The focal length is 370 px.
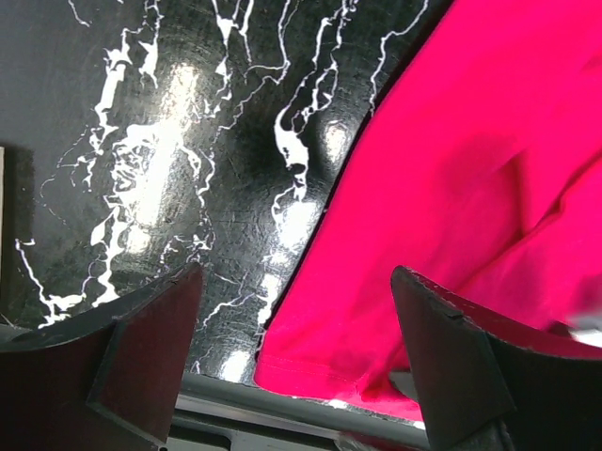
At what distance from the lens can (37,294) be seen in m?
0.229

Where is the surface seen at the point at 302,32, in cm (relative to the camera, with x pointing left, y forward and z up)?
(0.0, 19.1, 10.3)

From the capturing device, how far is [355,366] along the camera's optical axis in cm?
25.7

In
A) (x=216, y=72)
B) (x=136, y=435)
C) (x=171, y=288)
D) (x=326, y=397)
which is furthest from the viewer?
(x=326, y=397)

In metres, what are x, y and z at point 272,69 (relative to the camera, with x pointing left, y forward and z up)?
(0.016, 0.196, 0.086)

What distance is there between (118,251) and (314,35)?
0.555 ft

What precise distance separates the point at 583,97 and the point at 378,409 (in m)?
0.248

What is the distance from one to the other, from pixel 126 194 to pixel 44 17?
0.093 metres

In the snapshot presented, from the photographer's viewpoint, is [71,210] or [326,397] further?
[326,397]

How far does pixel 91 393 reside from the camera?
69 mm

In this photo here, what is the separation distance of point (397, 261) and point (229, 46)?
162 millimetres

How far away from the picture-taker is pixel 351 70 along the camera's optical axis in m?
0.200

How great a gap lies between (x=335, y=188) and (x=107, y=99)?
0.135 metres

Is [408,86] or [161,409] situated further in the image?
[408,86]

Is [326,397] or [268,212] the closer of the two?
[268,212]

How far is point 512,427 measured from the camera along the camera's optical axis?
67 mm

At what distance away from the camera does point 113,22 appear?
0.592ft

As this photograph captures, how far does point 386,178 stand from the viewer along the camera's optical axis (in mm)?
219

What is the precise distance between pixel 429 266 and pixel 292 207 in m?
0.101

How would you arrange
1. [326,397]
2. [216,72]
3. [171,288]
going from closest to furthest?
[171,288] → [216,72] → [326,397]

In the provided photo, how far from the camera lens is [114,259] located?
226mm

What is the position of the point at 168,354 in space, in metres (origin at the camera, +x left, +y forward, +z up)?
(0.038, 0.104, -0.036)

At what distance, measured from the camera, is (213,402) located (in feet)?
0.914
